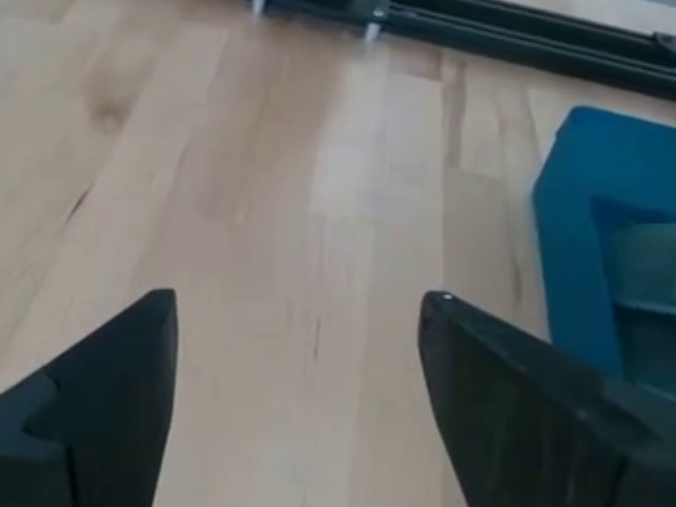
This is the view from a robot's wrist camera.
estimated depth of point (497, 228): 45.9 cm.
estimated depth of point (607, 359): 33.4 cm.
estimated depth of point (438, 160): 48.9 cm.
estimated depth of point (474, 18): 61.8 cm.
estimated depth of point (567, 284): 40.0 cm.
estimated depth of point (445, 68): 57.0 cm.
